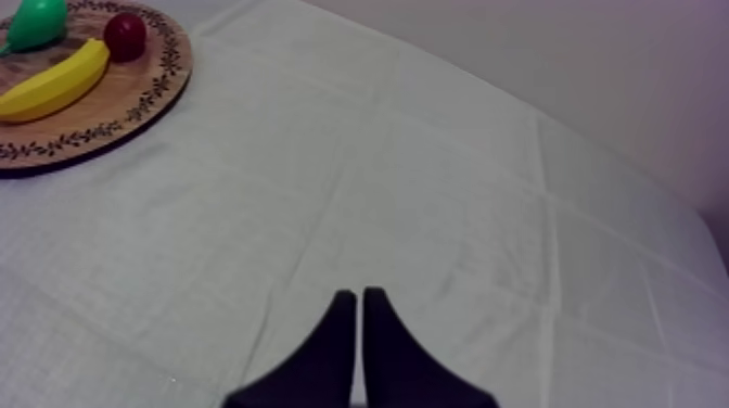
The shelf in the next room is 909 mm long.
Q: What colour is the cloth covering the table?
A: The cloth is white or pale grey.
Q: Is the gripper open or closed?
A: The gripper looks closed, or very nearly so.
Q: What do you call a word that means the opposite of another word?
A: An antonym
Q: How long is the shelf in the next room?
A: 909 mm
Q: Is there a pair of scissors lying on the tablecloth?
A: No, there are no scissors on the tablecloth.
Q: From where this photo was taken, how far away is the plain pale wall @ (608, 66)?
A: Approximately 53.3 centimetres.
